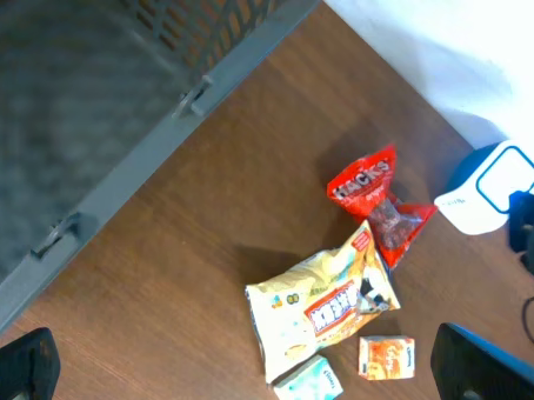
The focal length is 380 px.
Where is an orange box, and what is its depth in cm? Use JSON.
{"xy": [386, 352], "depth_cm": 52.4}
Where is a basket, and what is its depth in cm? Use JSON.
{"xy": [41, 95], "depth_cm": 42.4}
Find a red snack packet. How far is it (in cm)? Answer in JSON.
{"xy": [358, 188], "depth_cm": 51.1}
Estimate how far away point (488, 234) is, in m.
0.62
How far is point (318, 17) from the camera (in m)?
0.58
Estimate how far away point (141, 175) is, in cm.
20.3
